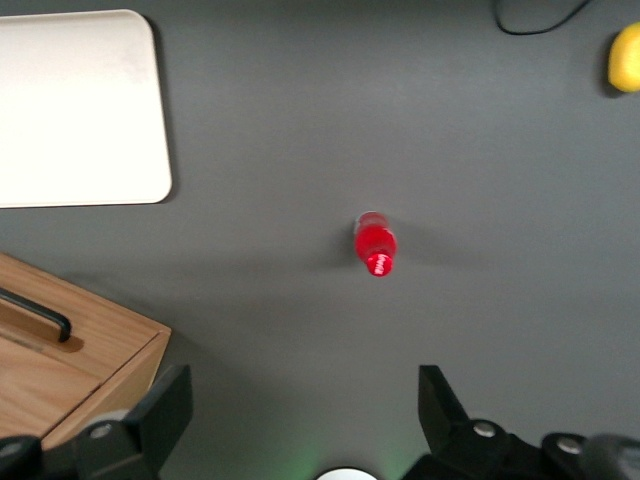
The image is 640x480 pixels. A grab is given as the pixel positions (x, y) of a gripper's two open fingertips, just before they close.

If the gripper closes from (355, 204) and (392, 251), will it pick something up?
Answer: No

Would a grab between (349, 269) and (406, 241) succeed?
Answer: Yes

